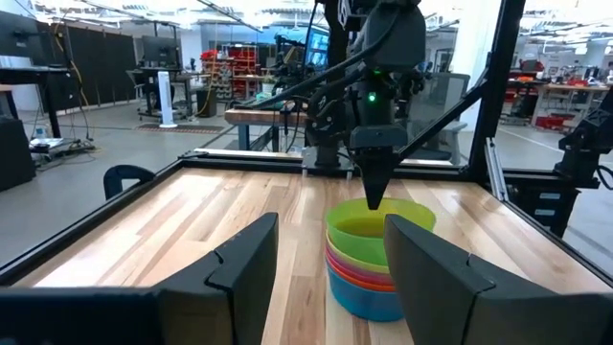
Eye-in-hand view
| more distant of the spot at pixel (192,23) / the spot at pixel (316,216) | the spot at pixel (192,23) |
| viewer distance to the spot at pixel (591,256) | 84.2 inches |
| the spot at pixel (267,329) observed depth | 12.5 inches |
